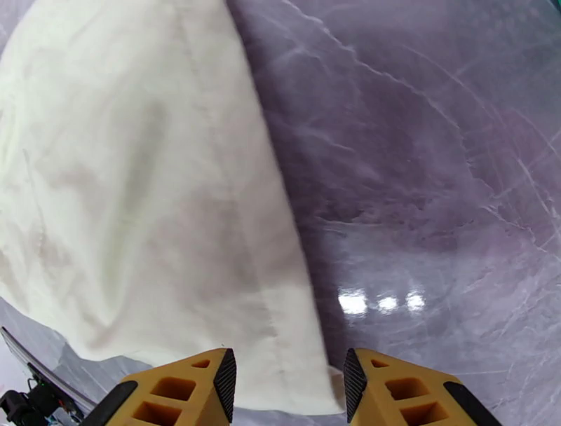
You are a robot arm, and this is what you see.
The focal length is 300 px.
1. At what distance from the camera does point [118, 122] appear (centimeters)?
13cm
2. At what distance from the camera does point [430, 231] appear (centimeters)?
12cm
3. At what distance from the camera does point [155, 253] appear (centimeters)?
13cm
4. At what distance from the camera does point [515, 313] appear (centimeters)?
11cm
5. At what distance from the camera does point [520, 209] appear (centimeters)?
10cm
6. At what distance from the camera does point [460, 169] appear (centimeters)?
11cm
